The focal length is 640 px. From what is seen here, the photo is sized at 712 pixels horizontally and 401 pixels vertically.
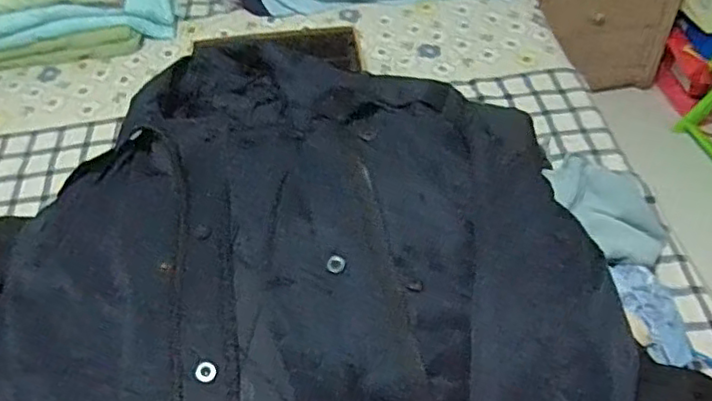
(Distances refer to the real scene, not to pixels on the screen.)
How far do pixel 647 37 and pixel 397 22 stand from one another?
782mm

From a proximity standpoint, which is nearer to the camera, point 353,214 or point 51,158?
point 353,214

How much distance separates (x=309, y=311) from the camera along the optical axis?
0.51 m

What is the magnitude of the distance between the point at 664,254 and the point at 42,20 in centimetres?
138.3

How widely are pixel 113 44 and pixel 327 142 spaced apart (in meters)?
1.11

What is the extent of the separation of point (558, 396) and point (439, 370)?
0.10 m

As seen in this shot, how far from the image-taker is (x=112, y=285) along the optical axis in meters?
0.56

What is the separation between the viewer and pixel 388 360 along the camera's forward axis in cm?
50.2

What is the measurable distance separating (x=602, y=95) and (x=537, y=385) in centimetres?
170.5

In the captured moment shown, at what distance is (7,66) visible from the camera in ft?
4.92

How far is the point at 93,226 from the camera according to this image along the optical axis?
62.8 cm

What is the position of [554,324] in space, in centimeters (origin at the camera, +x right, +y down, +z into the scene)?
(16.9, 10.6, 53.5)

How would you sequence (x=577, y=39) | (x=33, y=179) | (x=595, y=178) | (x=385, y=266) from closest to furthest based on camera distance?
(x=385, y=266)
(x=595, y=178)
(x=33, y=179)
(x=577, y=39)

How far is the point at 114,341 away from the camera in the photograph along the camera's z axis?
0.53 m

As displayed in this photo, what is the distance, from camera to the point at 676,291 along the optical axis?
1.02 meters

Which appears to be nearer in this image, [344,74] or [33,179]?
[344,74]

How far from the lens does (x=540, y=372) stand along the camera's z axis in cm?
51.7

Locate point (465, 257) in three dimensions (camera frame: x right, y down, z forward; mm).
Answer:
(95, 50, 552)

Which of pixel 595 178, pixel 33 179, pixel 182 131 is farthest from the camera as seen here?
pixel 33 179

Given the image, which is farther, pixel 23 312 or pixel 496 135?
pixel 496 135

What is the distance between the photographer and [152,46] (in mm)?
1528

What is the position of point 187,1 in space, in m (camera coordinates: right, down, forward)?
(-0.426, -0.503, 1.659)

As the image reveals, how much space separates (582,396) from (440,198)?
0.687 ft
